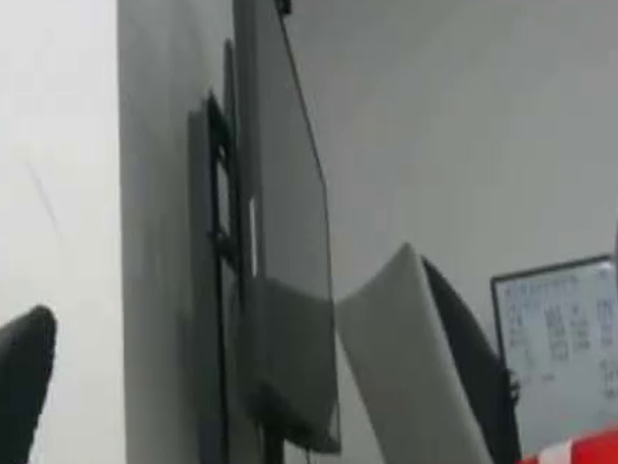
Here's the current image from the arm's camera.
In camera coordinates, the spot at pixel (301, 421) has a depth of 113.5 centimetres.
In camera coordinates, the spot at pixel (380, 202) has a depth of 315.0 centimetres.
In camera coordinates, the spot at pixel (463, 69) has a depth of 320.5 centimetres.
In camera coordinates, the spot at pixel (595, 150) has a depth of 298.8 centimetres.
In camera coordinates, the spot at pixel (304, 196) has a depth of 138.7 centimetres.
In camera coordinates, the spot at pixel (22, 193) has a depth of 107.2 centimetres.
